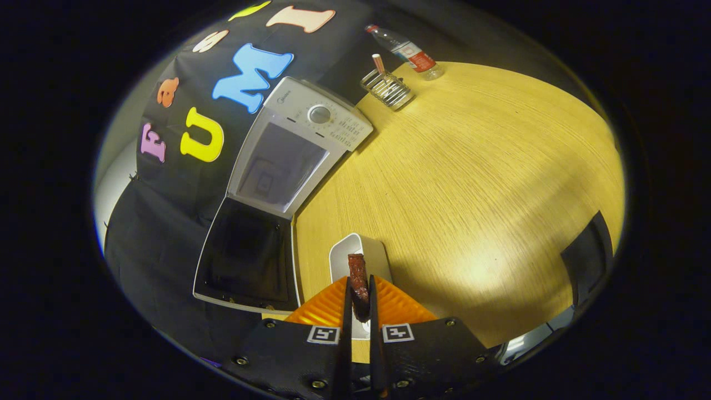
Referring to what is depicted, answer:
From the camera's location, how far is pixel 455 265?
159mm

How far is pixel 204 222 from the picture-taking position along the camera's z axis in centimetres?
83.6

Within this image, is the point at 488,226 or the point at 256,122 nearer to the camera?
the point at 488,226

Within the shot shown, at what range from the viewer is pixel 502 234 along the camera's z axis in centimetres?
13.0

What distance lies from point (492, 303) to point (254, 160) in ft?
1.635

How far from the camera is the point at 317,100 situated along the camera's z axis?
27.3 centimetres

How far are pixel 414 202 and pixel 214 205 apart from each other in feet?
3.754

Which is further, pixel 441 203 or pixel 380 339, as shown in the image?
pixel 441 203

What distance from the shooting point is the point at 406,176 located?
0.854 feet

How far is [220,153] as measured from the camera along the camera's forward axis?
0.667 metres

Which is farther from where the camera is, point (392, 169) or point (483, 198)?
point (392, 169)

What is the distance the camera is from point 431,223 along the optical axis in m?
0.201

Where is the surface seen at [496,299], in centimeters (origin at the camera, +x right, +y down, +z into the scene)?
(12.3, 9.6, 10.8)

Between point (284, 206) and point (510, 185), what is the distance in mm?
549

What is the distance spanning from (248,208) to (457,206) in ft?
1.615

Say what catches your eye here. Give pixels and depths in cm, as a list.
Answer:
- worktop (472,183): 17.3 cm

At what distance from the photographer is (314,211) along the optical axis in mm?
479

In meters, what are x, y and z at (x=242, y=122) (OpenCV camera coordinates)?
(-0.528, -0.432, 0.598)
